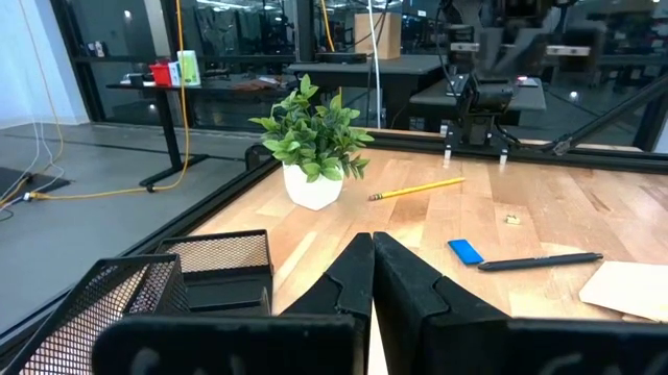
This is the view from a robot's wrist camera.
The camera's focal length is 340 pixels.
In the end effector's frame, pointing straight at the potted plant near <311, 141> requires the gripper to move down.
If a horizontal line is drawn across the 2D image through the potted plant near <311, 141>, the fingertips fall below it.
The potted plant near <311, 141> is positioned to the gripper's left.
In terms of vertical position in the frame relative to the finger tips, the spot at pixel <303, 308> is further down.
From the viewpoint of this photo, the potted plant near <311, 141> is 46 centimeters away.
